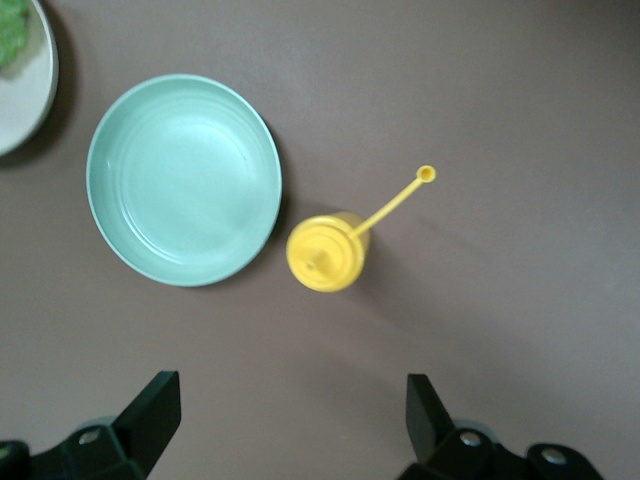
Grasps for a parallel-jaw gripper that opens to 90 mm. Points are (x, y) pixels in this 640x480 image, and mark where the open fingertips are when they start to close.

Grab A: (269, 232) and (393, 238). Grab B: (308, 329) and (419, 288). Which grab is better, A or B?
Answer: A

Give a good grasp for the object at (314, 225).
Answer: [[279, 269], [386, 219]]

